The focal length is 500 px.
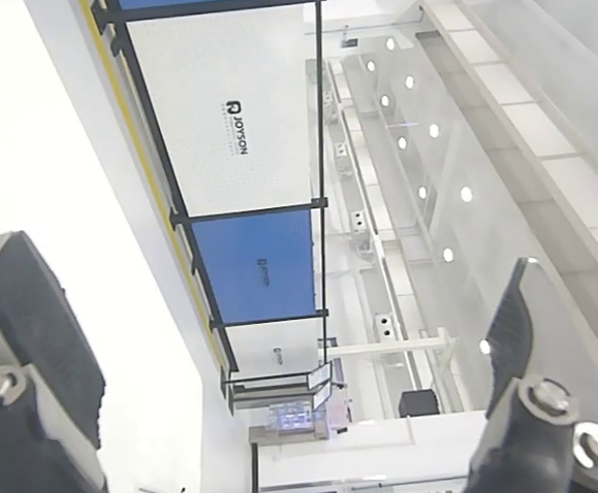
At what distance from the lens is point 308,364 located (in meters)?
4.215

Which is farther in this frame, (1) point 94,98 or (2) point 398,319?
(2) point 398,319

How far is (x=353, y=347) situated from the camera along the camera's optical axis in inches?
194.87

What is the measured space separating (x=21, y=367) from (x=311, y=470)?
388.2cm

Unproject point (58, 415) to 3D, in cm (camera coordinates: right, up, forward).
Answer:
(-4.3, -3.0, 8.2)

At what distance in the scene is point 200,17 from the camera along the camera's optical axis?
6.963 feet

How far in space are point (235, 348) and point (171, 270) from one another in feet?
4.015

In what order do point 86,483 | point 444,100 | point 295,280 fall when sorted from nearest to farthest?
point 86,483 → point 295,280 → point 444,100

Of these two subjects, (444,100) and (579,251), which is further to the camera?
(444,100)

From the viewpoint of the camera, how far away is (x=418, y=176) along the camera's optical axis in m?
5.930

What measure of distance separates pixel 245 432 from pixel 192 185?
98.93 inches

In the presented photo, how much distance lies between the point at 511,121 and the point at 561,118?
14.24 inches

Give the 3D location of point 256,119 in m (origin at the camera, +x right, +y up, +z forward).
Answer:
(-0.228, 0.685, 2.502)

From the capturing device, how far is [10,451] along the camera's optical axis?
7.1 centimetres

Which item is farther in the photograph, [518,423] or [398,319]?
[398,319]

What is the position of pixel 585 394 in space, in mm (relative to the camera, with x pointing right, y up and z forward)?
(52, -27, 88)

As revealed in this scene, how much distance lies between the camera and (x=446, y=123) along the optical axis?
5.151 m

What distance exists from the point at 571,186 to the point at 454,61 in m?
2.027

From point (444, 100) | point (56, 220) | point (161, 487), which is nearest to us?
point (56, 220)

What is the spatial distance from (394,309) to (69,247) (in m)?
5.217

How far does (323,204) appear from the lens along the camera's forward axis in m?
3.043

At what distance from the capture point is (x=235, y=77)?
2.332 m

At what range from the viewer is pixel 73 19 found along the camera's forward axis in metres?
1.874
